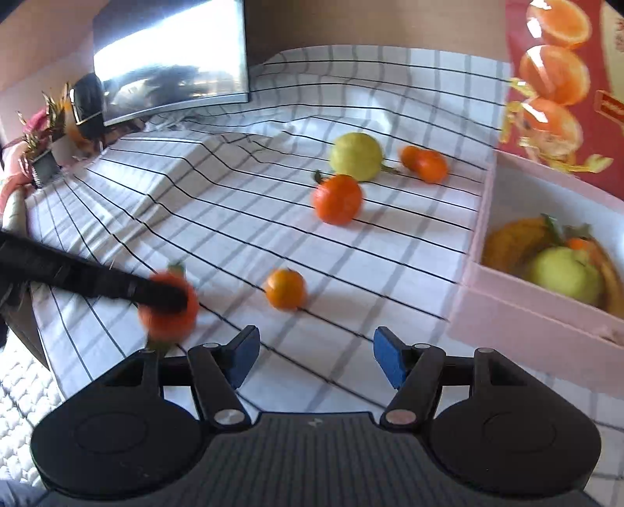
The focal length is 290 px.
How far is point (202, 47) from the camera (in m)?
0.376
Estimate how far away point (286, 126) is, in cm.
45.1
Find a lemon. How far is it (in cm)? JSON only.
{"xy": [356, 153], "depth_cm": 30.7}
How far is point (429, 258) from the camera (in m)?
0.237
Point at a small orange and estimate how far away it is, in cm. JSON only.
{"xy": [284, 286], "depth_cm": 20.0}
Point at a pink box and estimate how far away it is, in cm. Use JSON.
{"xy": [546, 331], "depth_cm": 12.7}
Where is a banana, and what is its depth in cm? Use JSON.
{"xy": [510, 245], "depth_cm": 18.8}
